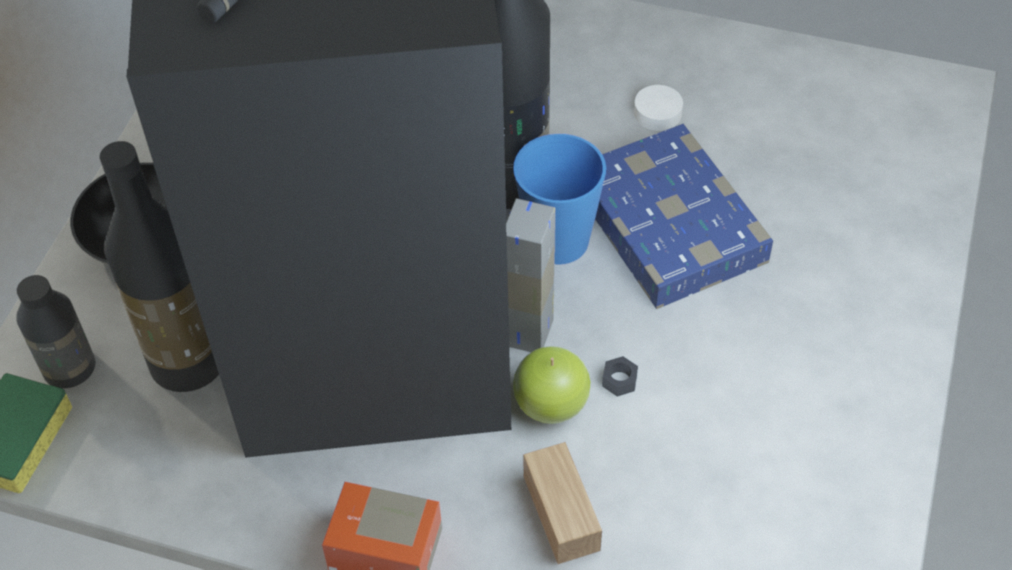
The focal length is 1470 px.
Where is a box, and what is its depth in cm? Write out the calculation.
Position in the image: (382, 530)
Edges: (330, 524), (436, 546)
Size in pixels = sqrt((436 - 330)**2 + (546 - 524)**2) = 108 px
Actual size ~ 9.6 cm
Depth = focal length * actual size / size in pixels = 1470 * 9.6 / 108 = 130.7 cm
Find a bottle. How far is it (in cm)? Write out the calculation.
Position in the image: (53, 333)
Edges: (26, 342), (78, 319)
Size in pixels = sqrt((78 - 26)**2 + (342 - 319)**2) = 57 px
Actual size ~ 5.1 cm
Depth = focal length * actual size / size in pixels = 1470 * 5.1 / 57 = 131.5 cm
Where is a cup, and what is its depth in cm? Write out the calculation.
Position in the image: (563, 179)
Edges: (540, 137), (591, 233)
Size in pixels = sqrt((591 - 540)**2 + (233 - 137)**2) = 109 px
Actual size ~ 10.8 cm
Depth = focal length * actual size / size in pixels = 1470 * 10.8 / 109 = 145.7 cm
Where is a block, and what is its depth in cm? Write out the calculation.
Position in the image: (562, 503)
Edges: (541, 449), (583, 556)
Size in pixels = sqrt((583 - 541)**2 + (556 - 449)**2) = 115 px
Actual size ~ 10.3 cm
Depth = focal length * actual size / size in pixels = 1470 * 10.3 / 115 = 131.7 cm
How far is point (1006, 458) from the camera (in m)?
2.278
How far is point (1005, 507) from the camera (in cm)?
222.8
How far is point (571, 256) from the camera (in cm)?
150.3
